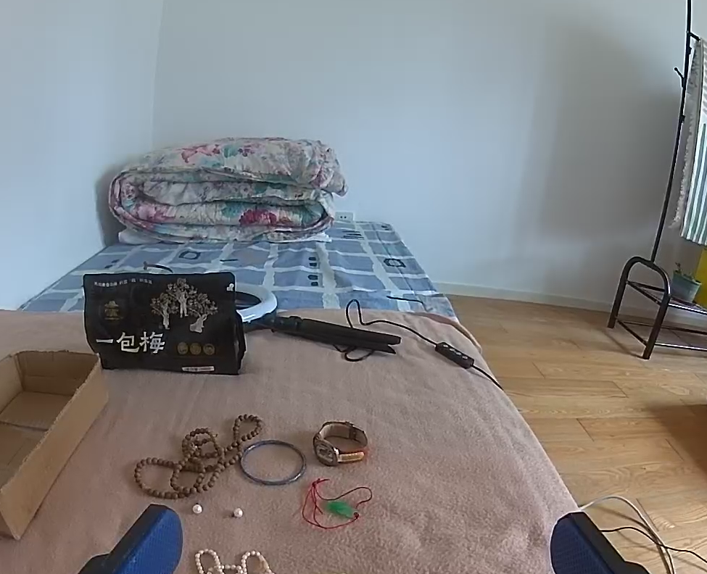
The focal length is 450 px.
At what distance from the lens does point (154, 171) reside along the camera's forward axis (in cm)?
125.4

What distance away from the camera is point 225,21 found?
1.57 meters

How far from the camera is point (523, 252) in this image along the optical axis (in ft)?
6.58

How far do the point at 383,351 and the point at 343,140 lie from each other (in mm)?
1303

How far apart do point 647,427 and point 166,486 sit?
132.7 centimetres

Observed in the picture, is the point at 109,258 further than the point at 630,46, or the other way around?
the point at 630,46

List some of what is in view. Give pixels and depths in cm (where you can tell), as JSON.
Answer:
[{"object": "black snack bag", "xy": [163, 322], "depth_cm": 58.4}, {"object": "empty cardboard box", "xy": [3, 434], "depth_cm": 40.9}, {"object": "brown bead necklace", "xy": [196, 458]}, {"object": "watch", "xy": [339, 442], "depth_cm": 47.8}, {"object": "green pendant", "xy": [337, 506], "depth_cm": 38.7}, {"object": "folded quilt", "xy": [228, 187], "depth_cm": 133.5}]

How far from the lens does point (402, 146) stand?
181.7 centimetres

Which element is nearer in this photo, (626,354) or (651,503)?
(651,503)

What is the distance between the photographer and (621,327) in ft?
6.29

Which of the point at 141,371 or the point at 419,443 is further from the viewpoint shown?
the point at 141,371

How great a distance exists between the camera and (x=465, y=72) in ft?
5.65

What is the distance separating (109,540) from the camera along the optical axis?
0.31 meters

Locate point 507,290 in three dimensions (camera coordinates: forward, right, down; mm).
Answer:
(2070, 739, 1)

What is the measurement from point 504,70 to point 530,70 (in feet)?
0.42

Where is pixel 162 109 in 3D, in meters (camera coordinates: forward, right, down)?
(1.662, -0.787, -0.780)

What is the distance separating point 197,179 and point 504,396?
109.8 cm

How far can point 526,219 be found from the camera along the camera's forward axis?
1.95 metres
